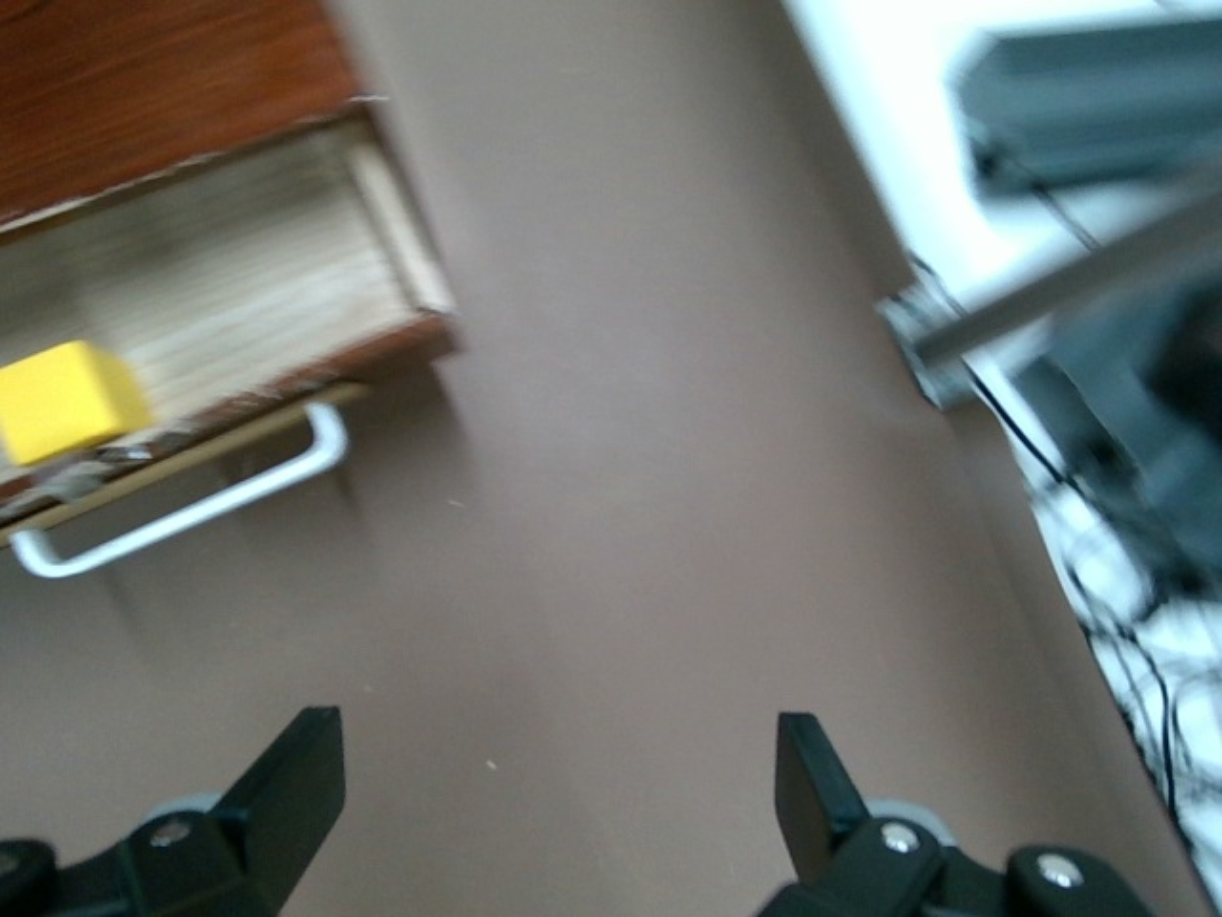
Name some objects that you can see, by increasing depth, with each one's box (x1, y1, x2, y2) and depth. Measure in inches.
- yellow block: [0, 340, 153, 464]; 14.3 in
- brown wooden drawer cabinet: [0, 0, 451, 577]; 16.4 in

